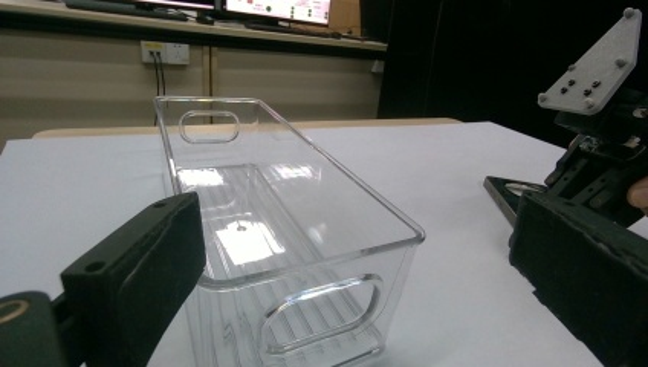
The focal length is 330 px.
How much further away from here is the spot at (532, 121) than the bin seen at (283, 230)? (Unit: cm) Just the number.
108.4
Is the spot at (356, 292) or the spot at (433, 28) the nearer one?
spot at (356, 292)
I need to know which of the spot at (17, 173) and the spot at (155, 259) is farther from the camera.
spot at (17, 173)
what's the real distance the spot at (17, 173) to the spot at (506, 315)
(Unit: cm) Just the number.
41.6
Along the viewing direction, how far away is the spot at (557, 332)? (Unit: cm) Just the number.
20.6
